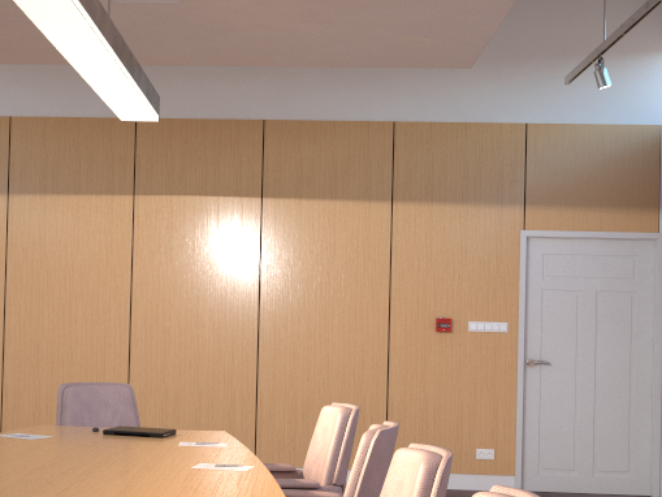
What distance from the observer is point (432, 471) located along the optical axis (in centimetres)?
357

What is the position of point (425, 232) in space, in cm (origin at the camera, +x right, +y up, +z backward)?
(78, 13, -973)

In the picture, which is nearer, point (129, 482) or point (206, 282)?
point (129, 482)

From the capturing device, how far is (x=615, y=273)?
32.2 feet

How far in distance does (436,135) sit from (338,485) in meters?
4.93

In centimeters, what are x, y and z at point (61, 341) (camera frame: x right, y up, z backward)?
(-228, -79, -959)

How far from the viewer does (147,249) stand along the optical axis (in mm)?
9658

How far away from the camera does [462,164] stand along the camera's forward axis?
385 inches

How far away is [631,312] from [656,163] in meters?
1.24

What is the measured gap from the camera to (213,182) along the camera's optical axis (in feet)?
31.8

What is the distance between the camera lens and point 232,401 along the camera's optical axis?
9.60 meters

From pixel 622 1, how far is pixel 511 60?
1.01 m

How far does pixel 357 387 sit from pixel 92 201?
107 inches

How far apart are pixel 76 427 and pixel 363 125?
4499 mm

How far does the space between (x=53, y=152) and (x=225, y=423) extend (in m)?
2.72

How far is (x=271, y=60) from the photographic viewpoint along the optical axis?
7791 mm

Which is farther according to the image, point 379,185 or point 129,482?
point 379,185

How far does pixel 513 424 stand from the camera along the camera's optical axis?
9.65 metres

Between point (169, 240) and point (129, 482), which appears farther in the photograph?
point (169, 240)

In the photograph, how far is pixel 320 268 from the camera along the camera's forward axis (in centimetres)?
969

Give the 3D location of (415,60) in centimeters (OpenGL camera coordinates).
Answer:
(55, 124, -777)
